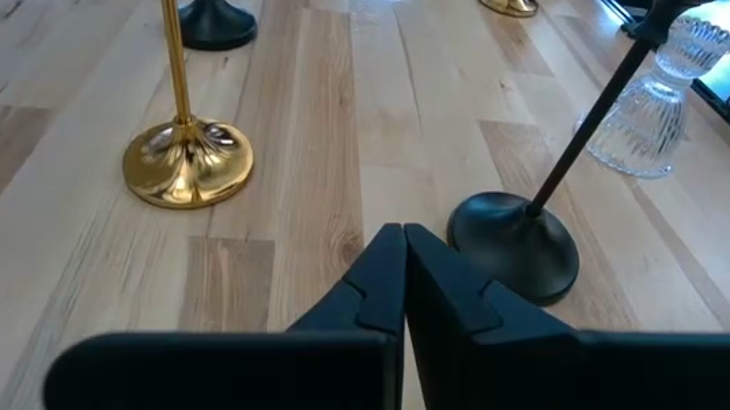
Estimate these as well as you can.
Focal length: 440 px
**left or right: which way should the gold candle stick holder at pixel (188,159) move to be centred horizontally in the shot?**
Right

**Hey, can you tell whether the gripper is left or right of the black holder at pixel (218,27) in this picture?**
Right

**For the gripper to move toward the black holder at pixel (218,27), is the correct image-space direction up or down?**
Up

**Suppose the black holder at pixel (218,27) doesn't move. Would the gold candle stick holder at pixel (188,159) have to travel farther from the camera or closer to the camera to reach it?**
Farther

